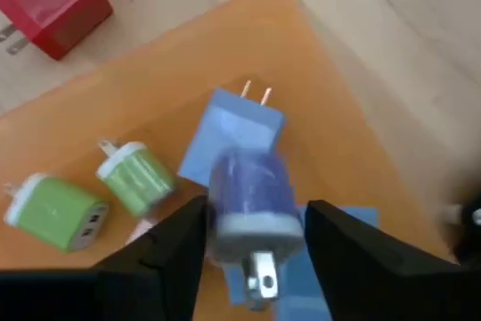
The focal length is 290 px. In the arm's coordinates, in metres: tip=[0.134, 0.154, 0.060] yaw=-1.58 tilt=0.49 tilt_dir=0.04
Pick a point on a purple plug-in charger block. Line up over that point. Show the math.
Purple plug-in charger block: at (250, 201)
Spot straight below the gripper: (259, 207)
Error right in the image ~ -0.003 m
Error up in the image ~ 0.003 m
Image right, in the arm's axes = (cos(yaw), sin(yaw)) = (cos(-1.58), sin(-1.58)) = (-0.009, -1.000)
Image up, in the arm's axes = (-sin(yaw), cos(yaw)) = (1.000, -0.009)
Move = error right * image right + error up * image up = -0.003 * (-0.009, -1.000) + 0.003 * (1.000, -0.009) = (0.003, 0.003) m
New position = tip + move = (0.134, 0.154) + (0.003, 0.003) = (0.137, 0.157) m
Distance to move = sqrt(0.003**2 + 0.003**2) = 0.004 m
Lined up before the move (within 0.02 m)? 0.004 < 0.02, so yes
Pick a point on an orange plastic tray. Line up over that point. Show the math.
Orange plastic tray: at (330, 116)
Spot straight below the gripper: (259, 207)
Error right in the image ~ 0.054 m
Error up in the image ~ 0.058 m
Image right, in the arm's axes = (cos(yaw), sin(yaw)) = (cos(-1.58), sin(-1.58)) = (-0.009, -1.000)
Image up, in the arm's axes = (-sin(yaw), cos(yaw)) = (1.000, -0.009)
Move = error right * image right + error up * image up = 0.054 * (-0.009, -1.000) + 0.058 * (1.000, -0.009) = (0.058, -0.055) m
New position = tip + move = (0.134, 0.154) + (0.058, -0.055) = (0.192, 0.099) m
Distance to move = sqrt(0.058**2 + (-0.055)**2) = 0.080 m
Lined up before the move (within 0.02 m)? 0.080 >= 0.02, so no
